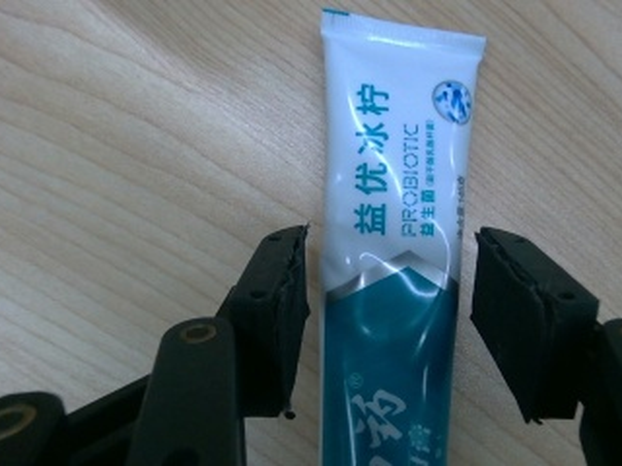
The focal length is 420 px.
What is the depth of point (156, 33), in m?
0.12
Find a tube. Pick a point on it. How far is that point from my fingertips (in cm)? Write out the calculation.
Where the fingertips would meet: at (388, 257), depth ≈ 11.2 cm
Tube: at (401, 195), depth ≈ 10.5 cm
Ahead = object depth - fingertip depth = 10.5 - 11.2 = -0.7 cm
Right of the fingertips ≈ 0.3 cm
Down from the fingertips ≈ -1.6 cm
Straight-line distance = √(ahead² + right² + down²) = √((-0.7)² + 0.3² + (-1.6)²) = 1.8 cm
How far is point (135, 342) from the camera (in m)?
0.12
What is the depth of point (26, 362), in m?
0.12
